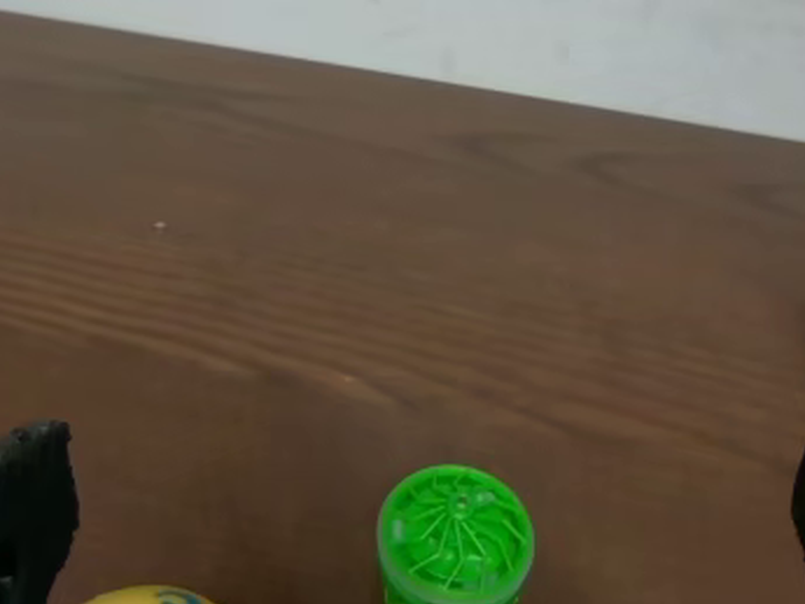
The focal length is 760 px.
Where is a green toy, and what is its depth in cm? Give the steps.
Pixel: (453, 518)
Endpoints: (379, 538), (533, 538)
Apparent size = 533 − 379 = 154 px
True size ≈ 5.0 cm
Distance from the camera = focal length × true size / apparent size = 760 × 5.0 / 154 = 24.7 cm
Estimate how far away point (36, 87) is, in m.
0.532
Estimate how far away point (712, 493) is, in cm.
30.3
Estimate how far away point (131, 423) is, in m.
0.298
